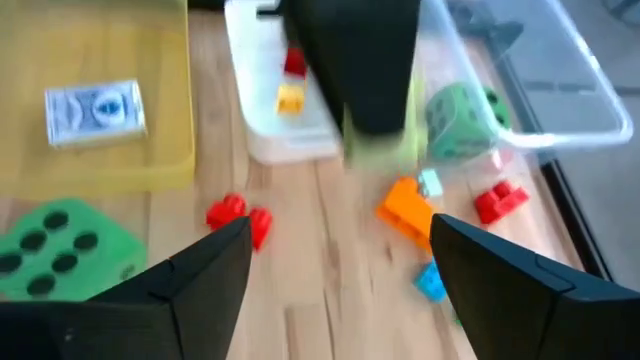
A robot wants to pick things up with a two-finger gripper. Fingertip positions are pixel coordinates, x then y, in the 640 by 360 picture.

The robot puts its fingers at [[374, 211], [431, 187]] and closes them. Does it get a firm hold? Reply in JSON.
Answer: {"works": false, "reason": "blocked"}

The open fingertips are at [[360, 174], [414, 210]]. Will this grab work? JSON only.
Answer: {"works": false, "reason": "finger_hits_object"}

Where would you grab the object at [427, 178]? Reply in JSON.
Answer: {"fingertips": [[375, 189], [427, 230]]}

